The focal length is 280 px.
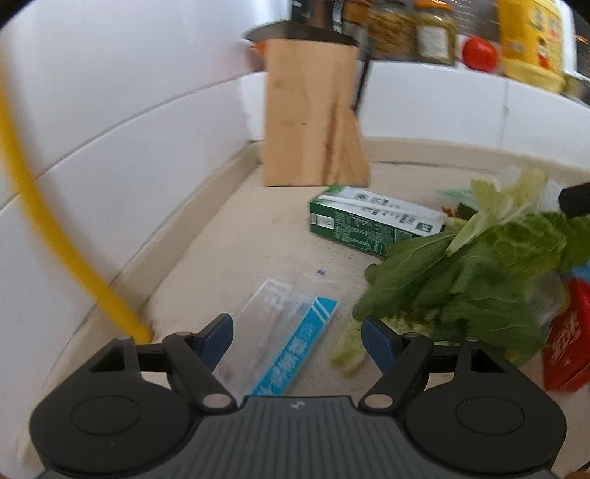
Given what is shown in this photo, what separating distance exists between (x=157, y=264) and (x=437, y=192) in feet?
1.196

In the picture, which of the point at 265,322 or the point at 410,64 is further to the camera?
the point at 410,64

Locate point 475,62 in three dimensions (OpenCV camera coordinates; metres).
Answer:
(0.285, -0.307, 0.288)

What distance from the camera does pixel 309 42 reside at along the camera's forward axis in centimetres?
25.3

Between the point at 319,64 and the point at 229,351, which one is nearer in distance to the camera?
the point at 229,351

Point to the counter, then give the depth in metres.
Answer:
(258, 240), 0.312 metres

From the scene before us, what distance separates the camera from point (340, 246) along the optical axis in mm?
282

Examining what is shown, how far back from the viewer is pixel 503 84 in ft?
0.908

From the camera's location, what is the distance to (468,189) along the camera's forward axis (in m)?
0.337

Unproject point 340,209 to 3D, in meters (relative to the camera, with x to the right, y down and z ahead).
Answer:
(0.040, -0.043, 0.256)

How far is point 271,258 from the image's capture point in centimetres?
28.5

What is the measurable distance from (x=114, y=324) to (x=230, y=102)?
0.369 metres

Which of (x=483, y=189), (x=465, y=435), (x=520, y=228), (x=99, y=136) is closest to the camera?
(x=465, y=435)

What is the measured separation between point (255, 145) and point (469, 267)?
1.387 ft

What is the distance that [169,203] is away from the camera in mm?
303

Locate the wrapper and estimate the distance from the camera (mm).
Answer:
(280,343), 206 mm

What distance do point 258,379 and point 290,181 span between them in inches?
11.28

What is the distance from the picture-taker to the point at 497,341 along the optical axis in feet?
0.425

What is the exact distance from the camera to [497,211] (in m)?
0.143
